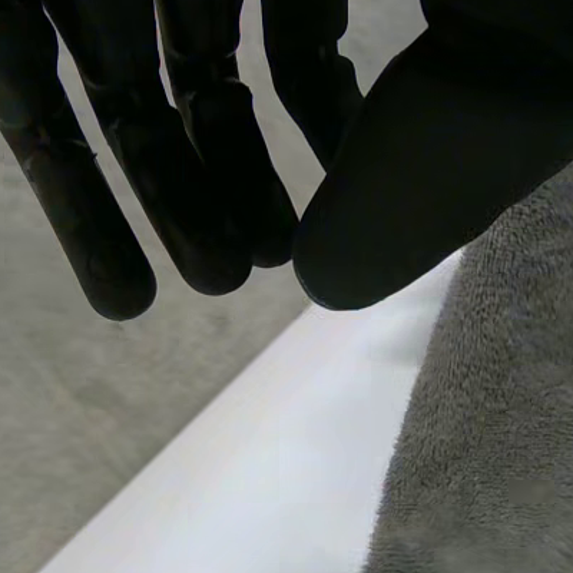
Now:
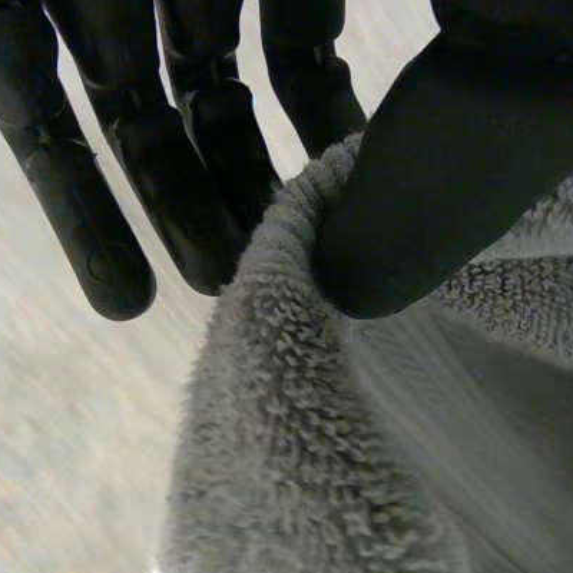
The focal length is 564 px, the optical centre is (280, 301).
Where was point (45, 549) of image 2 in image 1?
out of view
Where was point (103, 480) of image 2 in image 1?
out of view
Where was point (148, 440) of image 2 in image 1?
out of view
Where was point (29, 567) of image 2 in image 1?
out of view
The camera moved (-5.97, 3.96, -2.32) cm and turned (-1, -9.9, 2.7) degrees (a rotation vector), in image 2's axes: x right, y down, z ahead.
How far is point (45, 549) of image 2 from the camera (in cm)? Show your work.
Same point in image 1: out of view, so can't triangulate
Depth ≈ 59.4 cm
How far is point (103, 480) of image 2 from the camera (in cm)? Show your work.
Same point in image 1: out of view, so can't triangulate
Depth ≈ 62.5 cm
